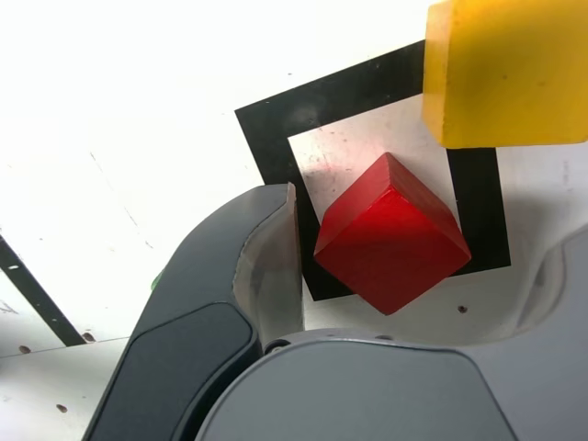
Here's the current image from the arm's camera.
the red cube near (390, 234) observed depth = 12.4 cm
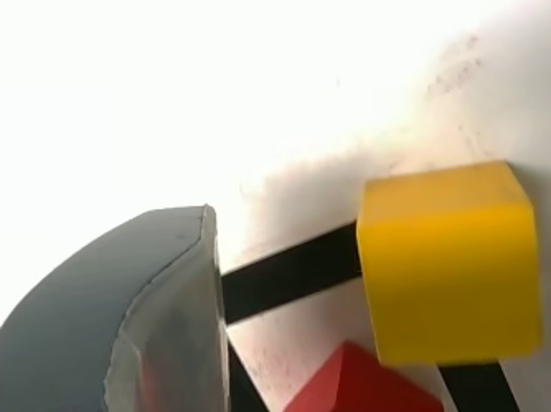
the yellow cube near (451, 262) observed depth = 16.0 cm
